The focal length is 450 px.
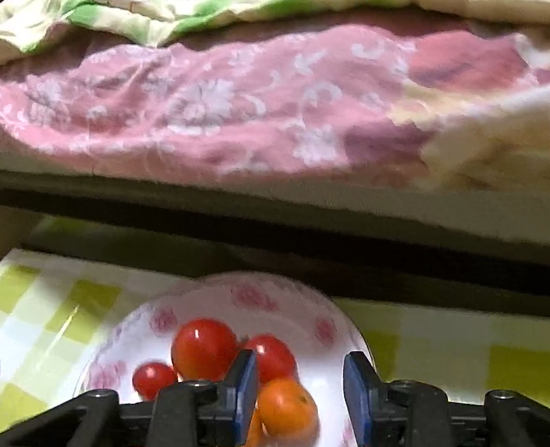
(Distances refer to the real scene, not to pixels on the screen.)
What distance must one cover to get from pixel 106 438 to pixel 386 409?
0.202 ft

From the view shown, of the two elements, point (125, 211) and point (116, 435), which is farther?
point (125, 211)

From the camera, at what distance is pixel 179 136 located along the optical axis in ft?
0.80

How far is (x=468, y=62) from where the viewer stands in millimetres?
197

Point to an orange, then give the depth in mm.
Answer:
(289, 409), 213 mm

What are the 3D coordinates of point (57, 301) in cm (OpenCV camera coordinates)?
(-19.3, 6.6, 36.3)

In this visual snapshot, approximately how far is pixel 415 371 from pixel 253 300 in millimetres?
113

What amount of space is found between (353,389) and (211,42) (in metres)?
0.24

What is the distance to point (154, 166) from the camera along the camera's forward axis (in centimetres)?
24.8

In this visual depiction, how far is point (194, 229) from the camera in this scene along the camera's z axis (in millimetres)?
307

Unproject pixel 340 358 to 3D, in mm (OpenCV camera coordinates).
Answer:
(37, 75, 244)

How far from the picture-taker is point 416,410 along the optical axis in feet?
0.27

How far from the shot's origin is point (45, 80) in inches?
12.77

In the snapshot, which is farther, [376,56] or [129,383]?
[129,383]

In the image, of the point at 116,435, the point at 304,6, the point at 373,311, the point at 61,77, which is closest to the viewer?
the point at 116,435

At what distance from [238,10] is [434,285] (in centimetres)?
20.4

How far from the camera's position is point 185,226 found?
1.020 ft

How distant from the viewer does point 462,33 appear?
206 millimetres
